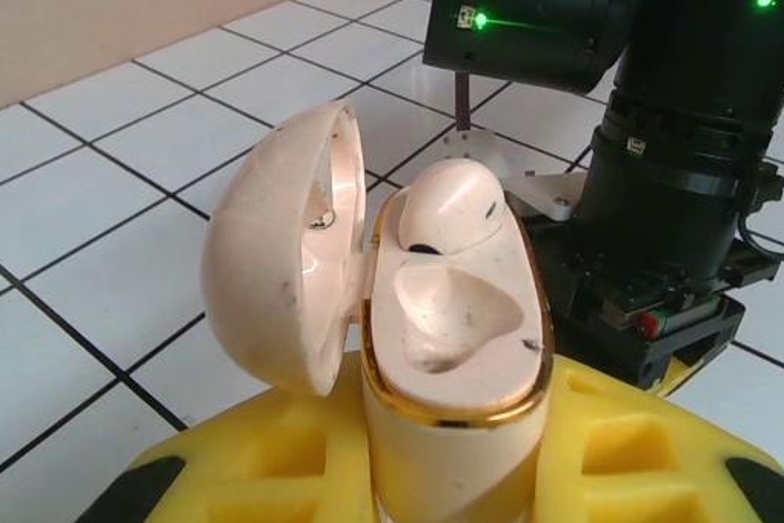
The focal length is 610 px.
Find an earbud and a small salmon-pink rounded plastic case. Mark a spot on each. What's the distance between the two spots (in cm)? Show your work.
Earbud: pixel (455, 202), depth ≈ 8.4 cm
Small salmon-pink rounded plastic case: pixel (445, 294), depth ≈ 7.8 cm
Difference across the image ≈ 1.2 cm
Depth difference = 8.4 - 7.8 = 0.6 cm
Total distance = √(difference across the image² + depth difference²) = √(1.2² + 0.6²) = 1.3 cm
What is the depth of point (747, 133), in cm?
19.5
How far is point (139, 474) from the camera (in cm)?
6.1
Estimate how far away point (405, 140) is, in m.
0.465
